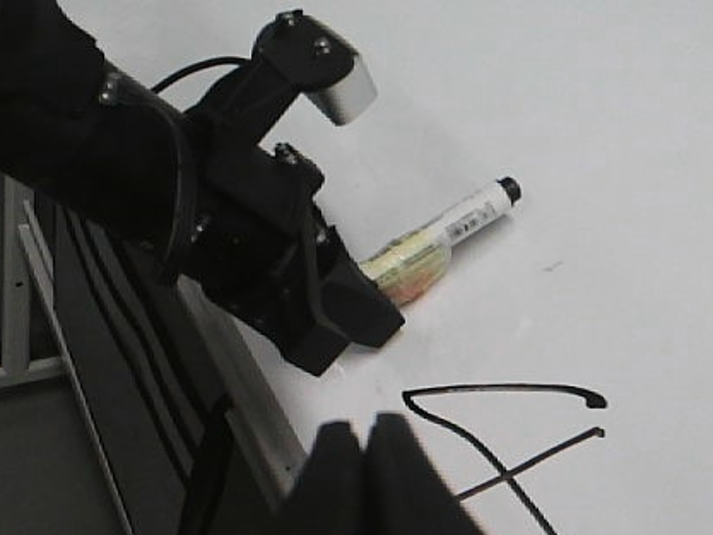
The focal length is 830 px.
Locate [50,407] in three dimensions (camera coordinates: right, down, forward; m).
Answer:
(-0.520, 0.238, 1.441)

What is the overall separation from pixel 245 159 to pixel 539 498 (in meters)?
0.19

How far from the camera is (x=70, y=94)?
0.996ft

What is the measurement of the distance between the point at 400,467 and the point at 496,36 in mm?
414

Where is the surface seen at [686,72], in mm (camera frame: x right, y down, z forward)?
(163, -96, 414)

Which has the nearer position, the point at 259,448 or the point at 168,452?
the point at 259,448

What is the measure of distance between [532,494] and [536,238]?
123 millimetres

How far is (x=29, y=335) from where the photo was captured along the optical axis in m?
1.35

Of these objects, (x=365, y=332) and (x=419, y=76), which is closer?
(x=365, y=332)

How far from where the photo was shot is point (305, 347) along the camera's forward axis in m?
0.35

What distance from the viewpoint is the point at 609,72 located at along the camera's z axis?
1.418 ft

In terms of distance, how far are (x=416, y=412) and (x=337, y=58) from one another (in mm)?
165

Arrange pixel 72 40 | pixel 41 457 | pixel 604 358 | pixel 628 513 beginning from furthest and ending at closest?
pixel 41 457 > pixel 604 358 > pixel 628 513 > pixel 72 40

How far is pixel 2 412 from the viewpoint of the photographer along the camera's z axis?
1.41 m

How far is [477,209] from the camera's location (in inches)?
16.62

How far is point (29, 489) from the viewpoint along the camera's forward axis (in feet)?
4.34

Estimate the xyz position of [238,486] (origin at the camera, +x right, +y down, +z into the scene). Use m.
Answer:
(-0.083, 0.153, 0.591)

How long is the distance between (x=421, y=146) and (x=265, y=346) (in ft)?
0.45

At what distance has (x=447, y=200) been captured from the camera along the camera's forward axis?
0.44 metres

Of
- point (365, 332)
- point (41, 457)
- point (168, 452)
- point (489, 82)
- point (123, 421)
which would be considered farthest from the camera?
point (41, 457)

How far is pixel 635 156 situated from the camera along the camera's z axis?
0.41 metres

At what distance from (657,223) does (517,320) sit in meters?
0.08

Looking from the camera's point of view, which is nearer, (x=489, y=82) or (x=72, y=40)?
(x=72, y=40)
